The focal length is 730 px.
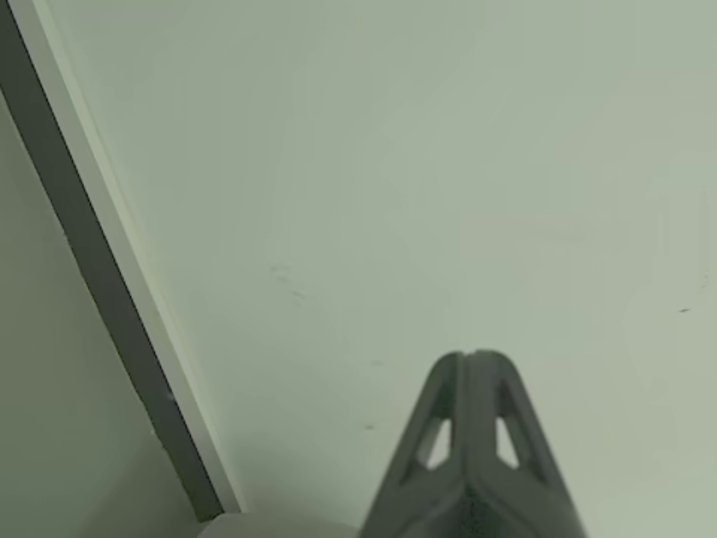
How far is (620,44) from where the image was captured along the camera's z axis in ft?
1.82

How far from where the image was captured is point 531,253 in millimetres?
649

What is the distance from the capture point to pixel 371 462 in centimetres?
80.1

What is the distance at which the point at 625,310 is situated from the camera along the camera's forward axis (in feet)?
2.05

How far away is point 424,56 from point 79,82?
289mm

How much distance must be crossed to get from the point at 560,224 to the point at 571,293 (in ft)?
0.22

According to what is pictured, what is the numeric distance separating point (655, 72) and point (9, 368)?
0.59 meters

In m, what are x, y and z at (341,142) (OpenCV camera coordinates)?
(-0.012, -0.105, 0.638)

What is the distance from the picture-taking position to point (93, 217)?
0.72 m

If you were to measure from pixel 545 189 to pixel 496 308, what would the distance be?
0.408 feet

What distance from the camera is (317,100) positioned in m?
0.62

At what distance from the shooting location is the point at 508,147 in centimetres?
61.1

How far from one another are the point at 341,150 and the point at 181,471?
443mm

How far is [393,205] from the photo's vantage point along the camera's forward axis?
25.79 inches

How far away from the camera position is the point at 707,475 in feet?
2.16

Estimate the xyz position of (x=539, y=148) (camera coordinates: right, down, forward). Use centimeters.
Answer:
(15.2, -10.0, 60.7)

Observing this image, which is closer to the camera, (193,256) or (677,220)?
(677,220)

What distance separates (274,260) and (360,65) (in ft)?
0.66

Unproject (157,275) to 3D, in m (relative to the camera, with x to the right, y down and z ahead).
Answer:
(-0.190, 0.008, 0.736)

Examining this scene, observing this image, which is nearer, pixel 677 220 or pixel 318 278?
pixel 677 220
